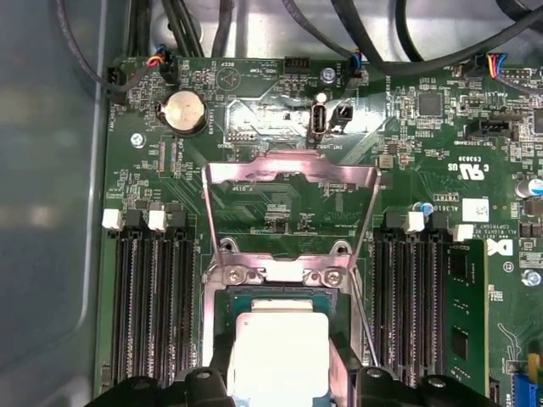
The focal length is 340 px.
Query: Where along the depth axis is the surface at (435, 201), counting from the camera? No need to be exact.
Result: approximately 17 centimetres
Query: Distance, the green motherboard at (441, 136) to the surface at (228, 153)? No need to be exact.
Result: approximately 11 centimetres
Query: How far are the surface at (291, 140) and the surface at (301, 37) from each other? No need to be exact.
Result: approximately 6 centimetres
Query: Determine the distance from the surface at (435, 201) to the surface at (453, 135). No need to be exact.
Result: approximately 3 centimetres
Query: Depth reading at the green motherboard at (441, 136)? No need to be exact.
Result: approximately 17 centimetres
